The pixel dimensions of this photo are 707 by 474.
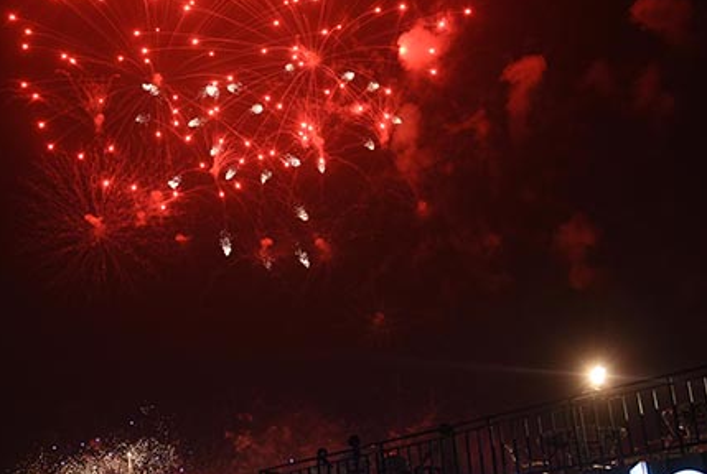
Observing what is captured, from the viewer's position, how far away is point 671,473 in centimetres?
1226

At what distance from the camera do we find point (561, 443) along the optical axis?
14.1 metres

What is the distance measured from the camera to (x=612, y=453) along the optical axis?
571 inches

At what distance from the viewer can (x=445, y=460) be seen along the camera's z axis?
14887 mm

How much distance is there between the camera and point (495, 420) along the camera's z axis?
47.8ft

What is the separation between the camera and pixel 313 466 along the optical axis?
16.2m

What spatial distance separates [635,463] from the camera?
12.9 meters

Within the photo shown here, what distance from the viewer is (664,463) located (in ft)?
40.6

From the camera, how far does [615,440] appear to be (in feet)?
45.8
